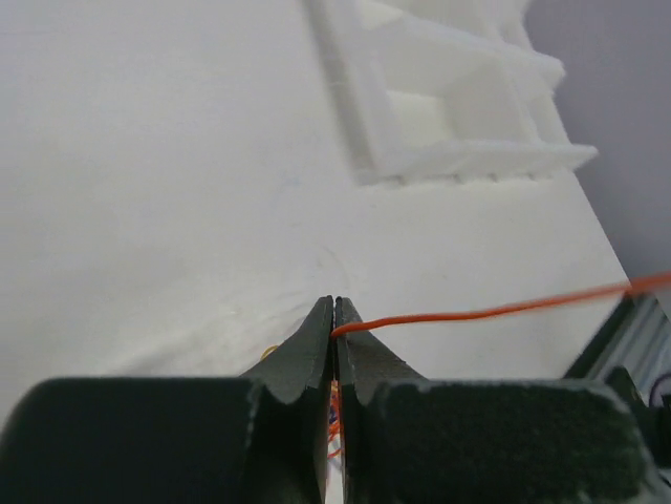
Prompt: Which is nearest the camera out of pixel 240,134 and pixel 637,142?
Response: pixel 240,134

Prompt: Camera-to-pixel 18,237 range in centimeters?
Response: 22.6

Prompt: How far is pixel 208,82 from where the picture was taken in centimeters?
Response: 31.9

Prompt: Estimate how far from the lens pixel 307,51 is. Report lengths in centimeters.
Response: 38.7

